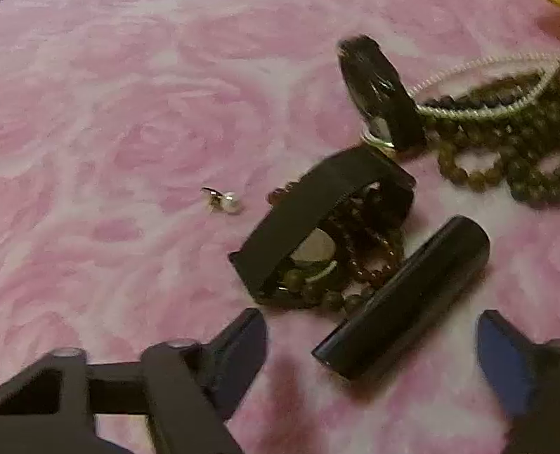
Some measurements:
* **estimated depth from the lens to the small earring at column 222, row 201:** 24 centimeters
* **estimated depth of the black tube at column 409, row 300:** 17 centimeters
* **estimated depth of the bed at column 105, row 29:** 45 centimeters
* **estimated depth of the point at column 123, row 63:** 38 centimeters
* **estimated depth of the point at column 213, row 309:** 20 centimeters
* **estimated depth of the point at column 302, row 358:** 18 centimeters
